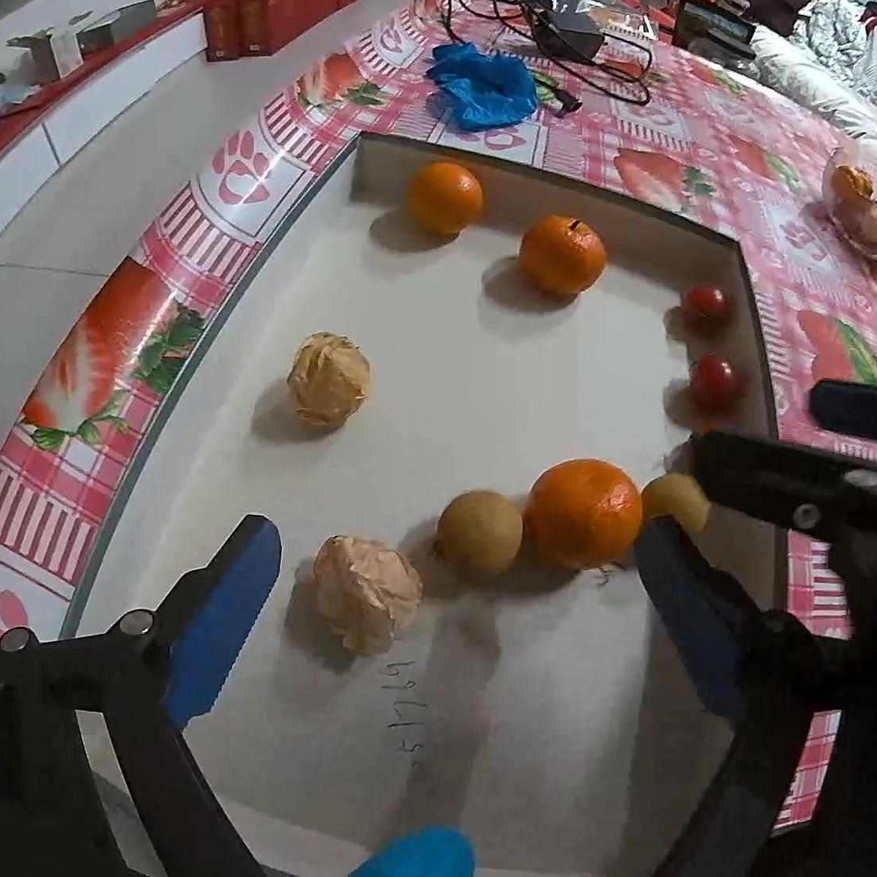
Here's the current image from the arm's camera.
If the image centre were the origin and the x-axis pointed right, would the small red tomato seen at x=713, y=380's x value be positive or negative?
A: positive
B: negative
A

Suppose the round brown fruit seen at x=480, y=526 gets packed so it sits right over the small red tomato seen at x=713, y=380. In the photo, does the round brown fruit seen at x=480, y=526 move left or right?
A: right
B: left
A

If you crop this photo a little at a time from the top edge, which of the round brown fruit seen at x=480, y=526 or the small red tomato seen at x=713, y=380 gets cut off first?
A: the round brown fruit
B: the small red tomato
B

